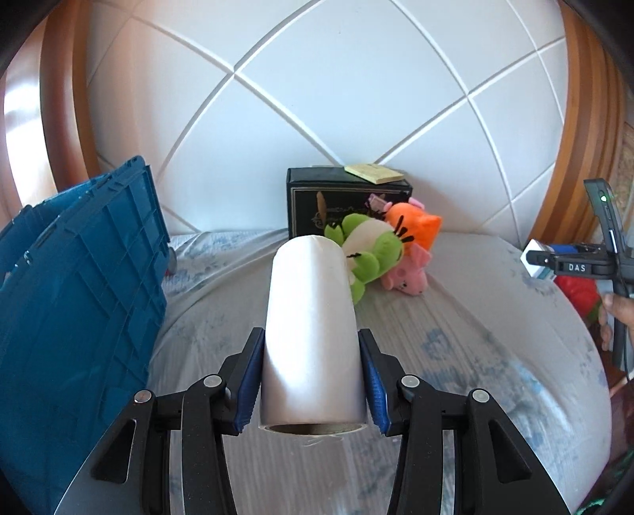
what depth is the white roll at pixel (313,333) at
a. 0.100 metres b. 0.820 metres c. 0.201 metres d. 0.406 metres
a.
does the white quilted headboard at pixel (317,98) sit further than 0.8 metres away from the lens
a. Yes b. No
b.
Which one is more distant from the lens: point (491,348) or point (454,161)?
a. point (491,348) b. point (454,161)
b.
